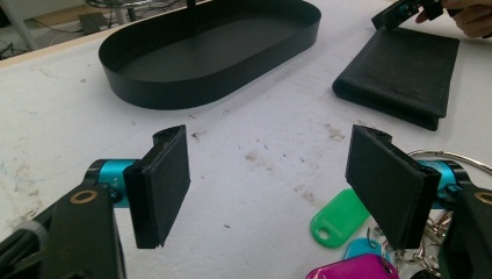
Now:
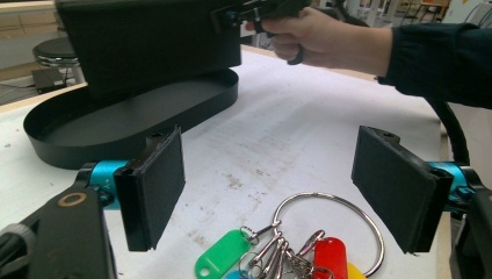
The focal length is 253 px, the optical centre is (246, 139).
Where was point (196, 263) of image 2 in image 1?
[311, 223]
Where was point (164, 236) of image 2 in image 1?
[266, 189]
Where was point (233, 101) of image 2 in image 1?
[312, 43]
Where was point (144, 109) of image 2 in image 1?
[214, 47]
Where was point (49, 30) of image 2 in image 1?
out of view
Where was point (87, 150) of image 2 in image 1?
[169, 87]
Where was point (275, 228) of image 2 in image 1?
hidden
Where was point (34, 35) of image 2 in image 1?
out of view
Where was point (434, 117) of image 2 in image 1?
out of view
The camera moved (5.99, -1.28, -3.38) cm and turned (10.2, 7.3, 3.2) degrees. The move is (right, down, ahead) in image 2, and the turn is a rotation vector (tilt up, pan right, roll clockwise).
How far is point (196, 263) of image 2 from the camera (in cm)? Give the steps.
Same point in image 1: (311, 223)
Lens distortion: small
Corrected for the turn = (311, 223) rotated by (-10.2, -7.3, -3.2) degrees = (287, 270)
Parallax in x = 287 − 196 = 91 px
Pixels from centre = 287 − 246 = 41 px
Depth = (focal length × move right − pixels from centre × move ahead) / parallax = (253 × 5.99 − 41 × (-3.38)) / 91 = (1515.47 − (-138.58)) / 91 = 1654.05 / 91 = 18.2 cm
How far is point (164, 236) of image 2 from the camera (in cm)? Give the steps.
Same point in image 1: (266, 189)
Lens distortion: small
Corrected for the turn = (266, 189) rotated by (-10.2, -7.3, -3.2) degrees = (238, 238)
Parallax in x = 238 − 164 = 74 px
Pixels from centre = 238 − 246 = -8 px
Depth = (focal length × move right − pixels from centre × move ahead) / parallax = (253 × 5.99 − (-8) × (-3.38)) / 74 = (1515.47 − 27.04) / 74 = 1488.43 / 74 = 20.1 cm
